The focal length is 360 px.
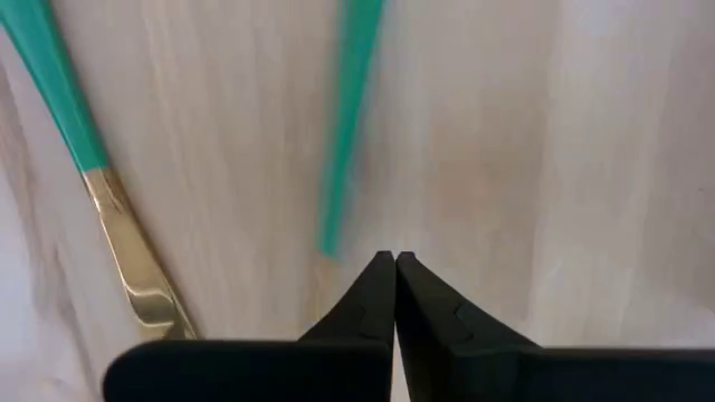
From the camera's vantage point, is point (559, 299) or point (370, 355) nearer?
point (370, 355)

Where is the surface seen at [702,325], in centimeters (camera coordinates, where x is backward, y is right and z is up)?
(-16.1, 15.5, -5.5)

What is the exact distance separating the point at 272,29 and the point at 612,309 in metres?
0.177

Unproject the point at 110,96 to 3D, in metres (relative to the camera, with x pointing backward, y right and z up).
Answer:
(-0.118, -0.083, 0.035)

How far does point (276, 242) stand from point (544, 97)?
0.365ft

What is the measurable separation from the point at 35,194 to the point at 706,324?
28.1cm

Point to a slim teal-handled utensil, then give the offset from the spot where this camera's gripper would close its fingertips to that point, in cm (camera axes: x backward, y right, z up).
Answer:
(349, 123), offset (-1.6, -1.4, 4.6)

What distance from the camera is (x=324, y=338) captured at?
0.057 metres

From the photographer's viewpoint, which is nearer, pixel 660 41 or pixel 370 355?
pixel 370 355

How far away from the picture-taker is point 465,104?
4.98 inches

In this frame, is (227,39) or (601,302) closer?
(227,39)

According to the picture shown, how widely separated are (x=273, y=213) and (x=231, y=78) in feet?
0.158

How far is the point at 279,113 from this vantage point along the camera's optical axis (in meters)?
0.122

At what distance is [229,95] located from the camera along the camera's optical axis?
119mm

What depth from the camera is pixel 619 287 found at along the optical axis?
153 millimetres

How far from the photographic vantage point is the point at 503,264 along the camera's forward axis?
0.475 feet

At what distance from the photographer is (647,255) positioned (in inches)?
5.88

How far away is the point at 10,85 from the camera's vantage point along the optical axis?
116mm
